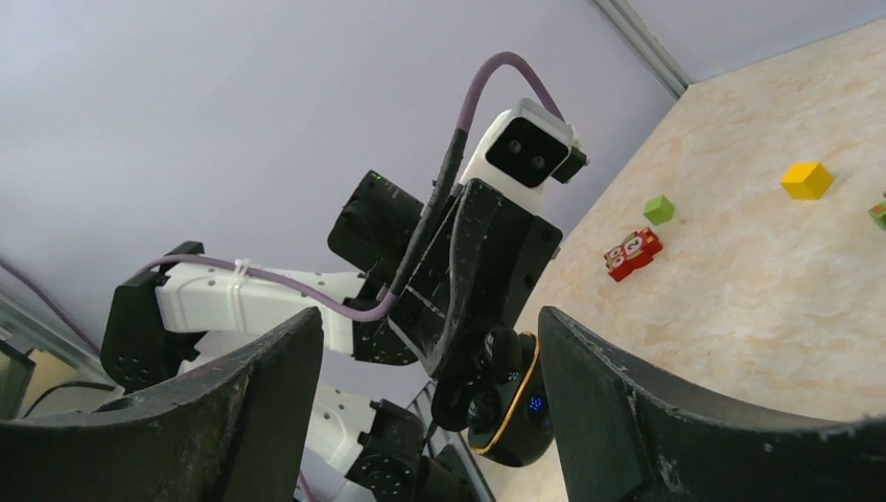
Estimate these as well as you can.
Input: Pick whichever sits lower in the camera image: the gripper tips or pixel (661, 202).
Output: The gripper tips
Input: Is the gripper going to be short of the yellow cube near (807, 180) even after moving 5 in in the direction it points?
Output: Yes
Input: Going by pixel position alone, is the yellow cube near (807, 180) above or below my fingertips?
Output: Above
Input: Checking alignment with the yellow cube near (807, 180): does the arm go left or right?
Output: Right
